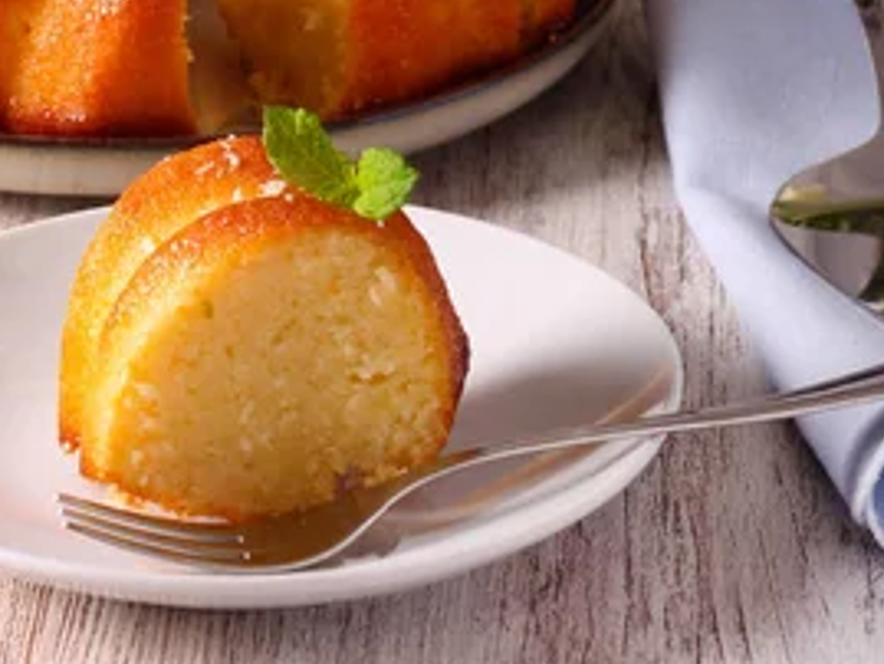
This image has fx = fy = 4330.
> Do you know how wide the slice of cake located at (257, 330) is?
82 millimeters
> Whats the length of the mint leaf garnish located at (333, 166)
31 millimeters
